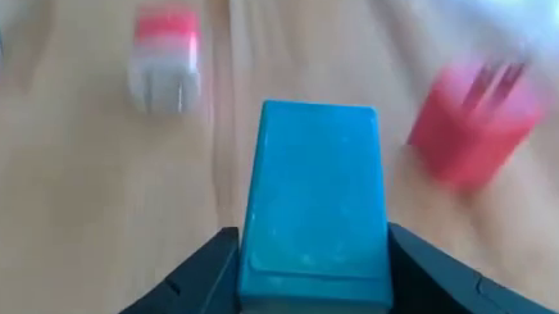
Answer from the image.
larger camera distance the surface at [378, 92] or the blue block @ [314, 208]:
the surface at [378, 92]
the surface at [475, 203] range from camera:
17 cm
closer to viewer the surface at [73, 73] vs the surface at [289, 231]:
the surface at [289, 231]
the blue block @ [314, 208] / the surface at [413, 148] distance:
10 cm
